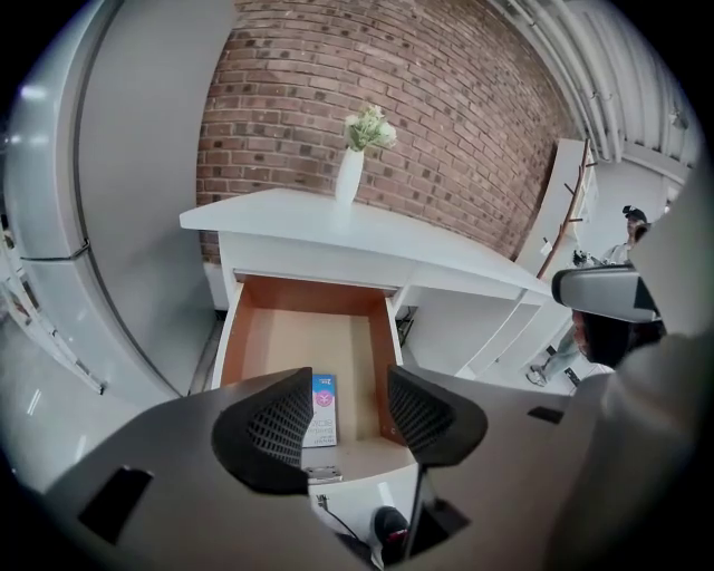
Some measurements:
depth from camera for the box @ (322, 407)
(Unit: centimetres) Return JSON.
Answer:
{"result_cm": 26.6}
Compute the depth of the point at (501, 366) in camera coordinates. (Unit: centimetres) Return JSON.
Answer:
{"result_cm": 98.6}
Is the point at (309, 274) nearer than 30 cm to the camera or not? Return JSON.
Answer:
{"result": true}
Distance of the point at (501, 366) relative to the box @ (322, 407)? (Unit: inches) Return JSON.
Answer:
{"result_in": 57.2}
